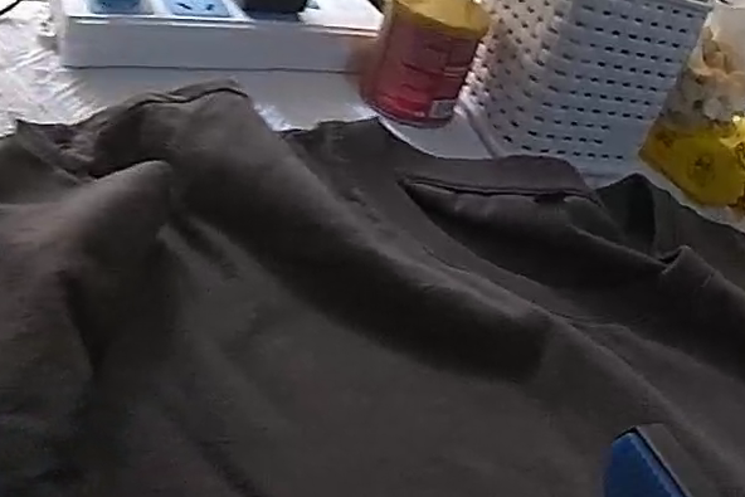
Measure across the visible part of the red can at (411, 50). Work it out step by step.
Actual span ≈ 5.1 cm
Edges: (375, 40), (470, 68)
Span in pixels = √((470 − 375)² + (68 − 40)²) = 99 px
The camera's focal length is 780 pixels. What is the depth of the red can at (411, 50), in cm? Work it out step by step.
Distance from the camera = focal length × actual span ÷ span in pixels = 780 × 5.1 ÷ 99 = 40.2 cm
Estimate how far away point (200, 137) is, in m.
0.297
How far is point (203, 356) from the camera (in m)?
0.243
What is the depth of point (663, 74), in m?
0.374
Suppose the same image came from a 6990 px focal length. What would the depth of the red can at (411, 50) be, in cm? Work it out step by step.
Distance from the camera = focal length × actual span ÷ span in pixels = 6990 × 5.1 ÷ 99 = 360.1 cm
